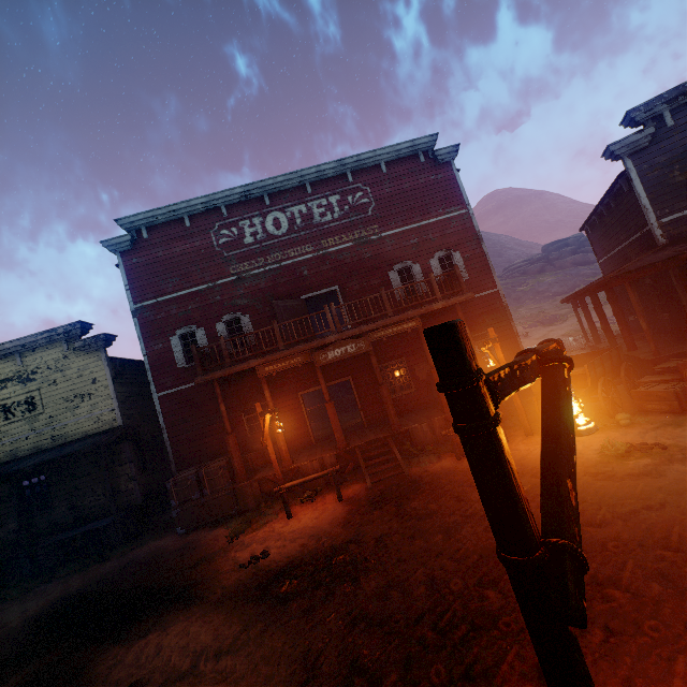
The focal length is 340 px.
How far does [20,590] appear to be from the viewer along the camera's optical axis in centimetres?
1060

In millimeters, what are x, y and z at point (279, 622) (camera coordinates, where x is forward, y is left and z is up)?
(5363, 997, -4349)

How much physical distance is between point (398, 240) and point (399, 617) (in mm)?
14150

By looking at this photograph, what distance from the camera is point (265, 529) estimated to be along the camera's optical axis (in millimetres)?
9406

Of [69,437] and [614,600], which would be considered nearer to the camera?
[614,600]

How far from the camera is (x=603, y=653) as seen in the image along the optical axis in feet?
11.0

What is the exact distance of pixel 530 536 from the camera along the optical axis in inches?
61.7

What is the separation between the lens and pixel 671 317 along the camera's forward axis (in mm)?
12836

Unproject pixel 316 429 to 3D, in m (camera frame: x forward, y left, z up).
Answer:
(19.39, 1.55, -4.88)

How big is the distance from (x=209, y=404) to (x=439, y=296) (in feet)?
33.9

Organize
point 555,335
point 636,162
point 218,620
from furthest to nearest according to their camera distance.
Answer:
point 555,335
point 636,162
point 218,620

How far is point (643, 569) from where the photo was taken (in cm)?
418

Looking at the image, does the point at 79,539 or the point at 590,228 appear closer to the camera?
the point at 79,539

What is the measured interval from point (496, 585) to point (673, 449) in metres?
5.02

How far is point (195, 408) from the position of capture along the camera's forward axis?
47.9ft

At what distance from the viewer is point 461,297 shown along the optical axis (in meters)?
12.3

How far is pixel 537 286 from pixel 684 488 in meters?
51.3

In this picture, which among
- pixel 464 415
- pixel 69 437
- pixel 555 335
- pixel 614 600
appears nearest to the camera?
pixel 464 415

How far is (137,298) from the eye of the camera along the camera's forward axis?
1502 centimetres

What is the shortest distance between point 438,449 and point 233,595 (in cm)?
721

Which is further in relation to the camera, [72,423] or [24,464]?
[72,423]

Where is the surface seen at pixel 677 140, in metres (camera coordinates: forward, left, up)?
(11.38, -11.07, 6.74)

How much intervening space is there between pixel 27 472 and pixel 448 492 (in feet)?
45.2
